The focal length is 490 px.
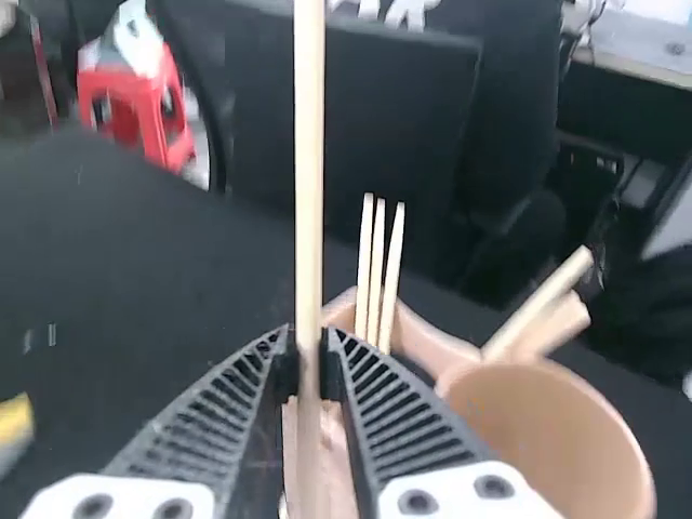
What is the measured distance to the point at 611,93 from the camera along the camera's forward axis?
4.675 feet

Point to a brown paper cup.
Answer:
(557, 443)

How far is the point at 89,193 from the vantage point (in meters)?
0.562

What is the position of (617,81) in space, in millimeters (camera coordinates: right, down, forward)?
(786, -484, 1393)

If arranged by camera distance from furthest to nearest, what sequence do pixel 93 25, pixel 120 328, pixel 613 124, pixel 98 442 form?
pixel 93 25 → pixel 613 124 → pixel 120 328 → pixel 98 442

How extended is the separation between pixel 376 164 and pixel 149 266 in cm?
33.9

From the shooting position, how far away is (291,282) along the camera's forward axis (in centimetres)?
47.7

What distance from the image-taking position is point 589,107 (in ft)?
4.845

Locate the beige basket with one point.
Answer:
(427,344)

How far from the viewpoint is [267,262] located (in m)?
0.495

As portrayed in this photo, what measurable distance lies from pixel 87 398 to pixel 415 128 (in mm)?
461

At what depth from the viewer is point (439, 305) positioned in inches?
17.93

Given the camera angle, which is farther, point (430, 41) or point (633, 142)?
point (633, 142)

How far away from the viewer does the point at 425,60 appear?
546mm

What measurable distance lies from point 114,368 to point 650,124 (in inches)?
61.93

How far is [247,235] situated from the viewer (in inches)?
20.60

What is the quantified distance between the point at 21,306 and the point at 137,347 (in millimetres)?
121

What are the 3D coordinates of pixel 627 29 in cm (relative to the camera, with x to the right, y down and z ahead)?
(88.3, -68.4, 150.6)

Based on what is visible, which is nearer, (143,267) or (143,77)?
(143,267)
